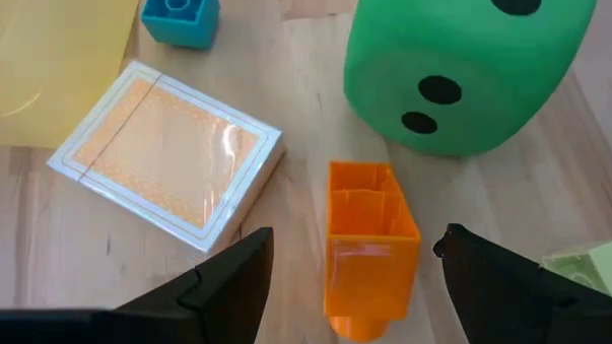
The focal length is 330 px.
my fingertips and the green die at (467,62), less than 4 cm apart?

nope

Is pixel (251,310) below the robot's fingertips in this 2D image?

Yep.

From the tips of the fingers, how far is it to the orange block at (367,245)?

The gap from the gripper tips to the orange block at (367,245) is around 0.4 cm.

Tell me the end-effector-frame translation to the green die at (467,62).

The TCP reaches the green die at (467,62) after a tool-frame translation of 3.7 cm to the right, 5.6 cm up and 2.2 cm forward.

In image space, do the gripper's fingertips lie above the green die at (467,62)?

Nope.

